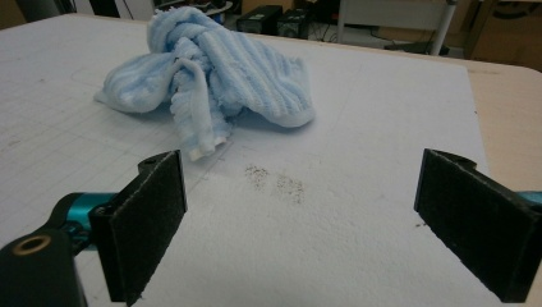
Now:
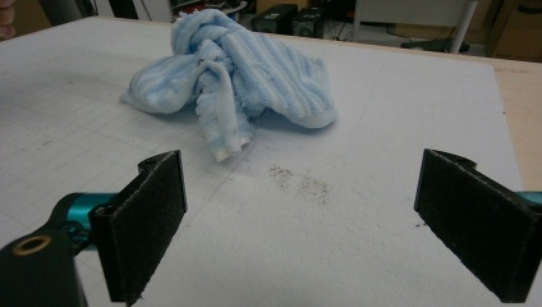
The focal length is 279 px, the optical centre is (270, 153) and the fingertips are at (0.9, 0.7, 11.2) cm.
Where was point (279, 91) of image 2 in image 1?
[255, 90]
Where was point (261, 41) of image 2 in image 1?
[238, 40]
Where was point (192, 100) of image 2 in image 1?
[168, 98]
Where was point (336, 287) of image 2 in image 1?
[309, 286]
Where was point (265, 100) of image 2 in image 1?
[241, 99]
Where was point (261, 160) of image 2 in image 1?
[237, 159]
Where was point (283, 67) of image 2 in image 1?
[260, 66]
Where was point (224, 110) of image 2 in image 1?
[198, 109]
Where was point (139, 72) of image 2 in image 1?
[114, 70]
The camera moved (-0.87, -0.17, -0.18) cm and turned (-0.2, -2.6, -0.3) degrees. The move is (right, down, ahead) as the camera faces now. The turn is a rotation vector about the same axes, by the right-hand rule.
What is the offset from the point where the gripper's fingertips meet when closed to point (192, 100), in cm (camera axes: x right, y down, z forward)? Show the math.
Match in image 1: (168, 98)
Lens distortion: small
Without the rotation = (168, 98) rotated by (0.2, 2.6, 0.3) degrees = (182, 97)
Shift in x = 182 − 192 = -10 px
Pixels from centre = 182 − 270 = -88 px
Depth = (focal length × move right − pixels from centre × move ahead) / shift = (279 × (-0.87) − (-88) × (-0.18)) / (-10) = (-242.73 − 15.84) / (-10) = -258.57 / (-10) = 25.9 cm
Right of the camera = (x − centre x) × depth / focal length = (192 − 270) × 25.9 / 279 = -7.2 cm
Down from the camera = (y − centre y) × depth / focal length = (100 − 153) × 25.9 / 279 = -4.9 cm
Offset = (right, down, depth) − fingertips = (-7.2, -4.9, 25.9) − (0.9, 0.7, 11.2) = (-8.1, -5.6, 14.7) cm
Would closing now pinch that exact spot? no
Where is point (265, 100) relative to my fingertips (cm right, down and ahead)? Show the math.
Match in image 1: (241, 99)
Lens distortion: small
Without the rotation = (241, 99) rotated by (0.2, 2.6, 0.3) degrees = (254, 98)
Shift in x = 254 − 265 = -11 px
Pixels from centre = 254 − 270 = -16 px
Depth = (focal length × move right − pixels from centre × move ahead) / shift = (279 × (-0.87) − (-16) × (-0.18)) / (-11) = (-242.73 − 2.88) / (-11) = -245.61 / (-11) = 22.3 cm
Right of the camera = (x − centre x) × depth / focal length = (265 − 270) × 22.3 / 279 = -0.4 cm
Down from the camera = (y − centre y) × depth / focal length = (100 − 153) × 22.3 / 279 = -4.2 cm
Offset = (right, down, depth) − fingertips = (-0.4, -4.2, 22.3) − (0.9, 0.7, 11.2) = (-1.3, -4.9, 11.1) cm
Would closing now pinch that exact spot? no
